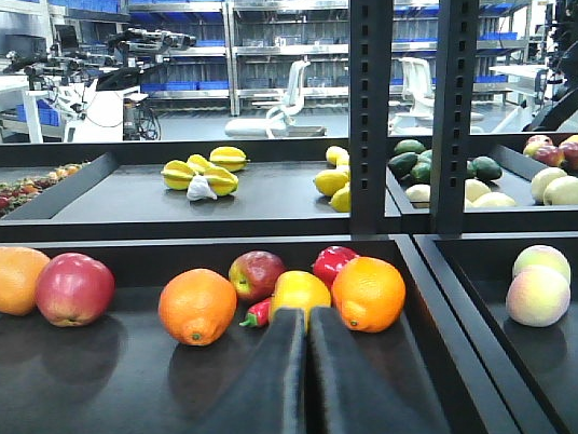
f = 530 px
the yellow apple located at (299, 290)–the spot at pixel (576, 5) distance - 2.234 meters
the spot at pixel (407, 222)–the spot at pixel (47, 365) distance - 0.572 meters
the spot at pixel (242, 380)–the spot at pixel (232, 324) distance - 0.643 meters
the spot at pixel (114, 426)–the spot at pixel (346, 233) distance - 0.493 meters
